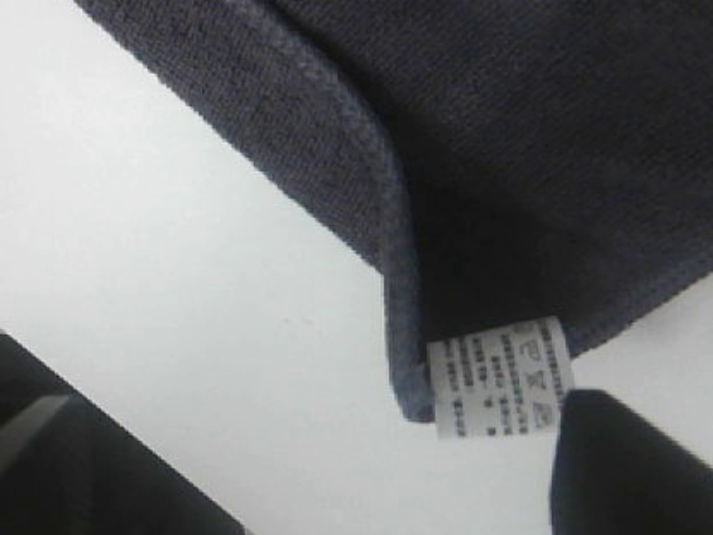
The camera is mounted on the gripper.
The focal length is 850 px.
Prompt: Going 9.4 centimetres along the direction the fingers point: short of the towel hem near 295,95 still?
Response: nope

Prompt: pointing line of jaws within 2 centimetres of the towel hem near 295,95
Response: nope

